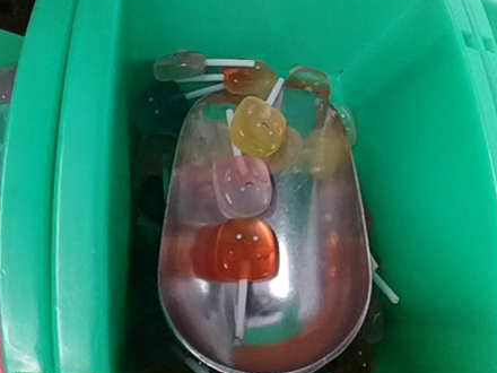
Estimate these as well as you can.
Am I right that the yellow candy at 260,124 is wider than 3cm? no
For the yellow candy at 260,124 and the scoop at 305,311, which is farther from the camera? yellow candy
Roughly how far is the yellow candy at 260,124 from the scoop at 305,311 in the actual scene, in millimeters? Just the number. 60
